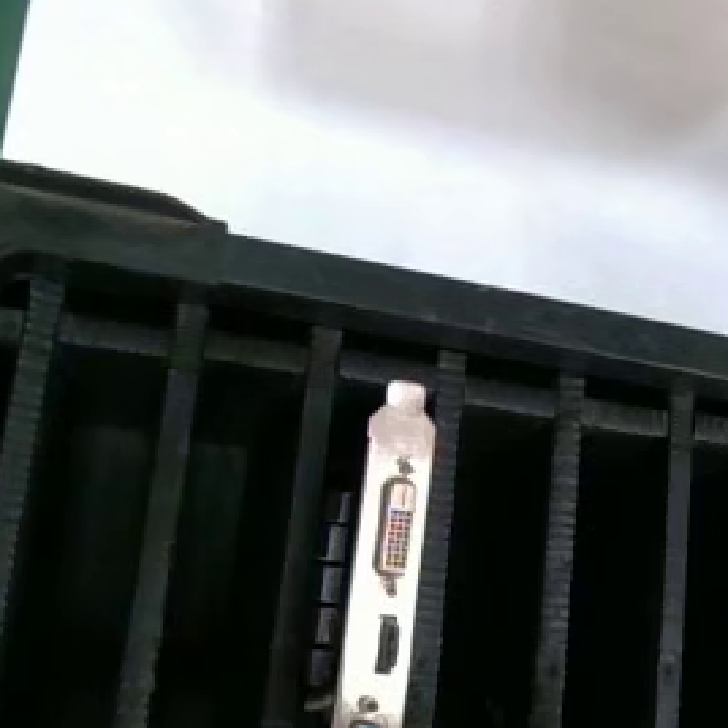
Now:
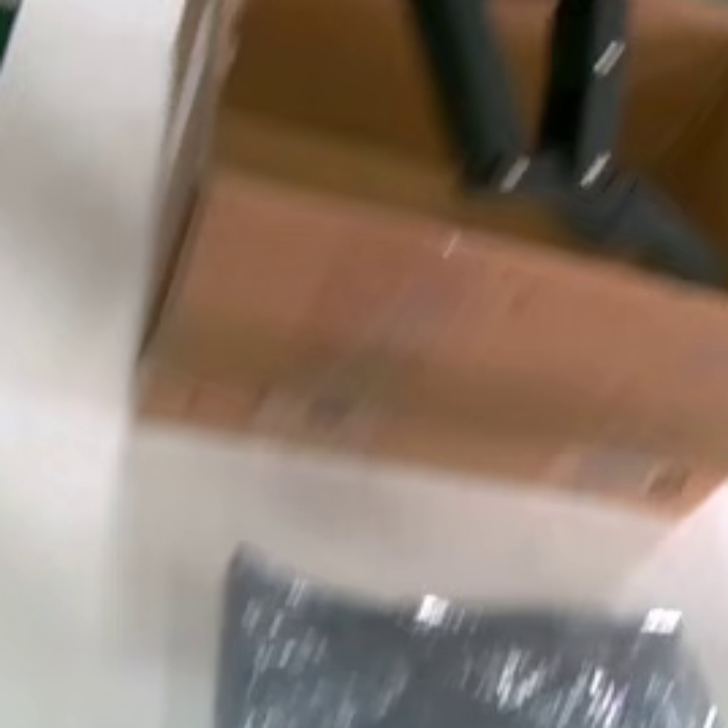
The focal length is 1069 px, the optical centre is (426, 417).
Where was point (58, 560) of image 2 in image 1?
out of view
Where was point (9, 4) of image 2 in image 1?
out of view
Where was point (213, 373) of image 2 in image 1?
out of view
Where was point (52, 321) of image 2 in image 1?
out of view
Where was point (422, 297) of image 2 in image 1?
out of view
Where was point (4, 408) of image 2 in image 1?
out of view
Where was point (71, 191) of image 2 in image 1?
out of view
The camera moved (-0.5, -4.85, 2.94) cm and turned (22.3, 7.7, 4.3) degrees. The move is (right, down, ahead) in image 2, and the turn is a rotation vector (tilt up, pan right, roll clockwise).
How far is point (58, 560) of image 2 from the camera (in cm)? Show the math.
In image 1: out of view, so can't triangulate
Estimated depth ≈ 44.7 cm
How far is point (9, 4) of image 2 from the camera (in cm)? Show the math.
In image 1: out of view, so can't triangulate
Estimated depth ≈ 163.3 cm
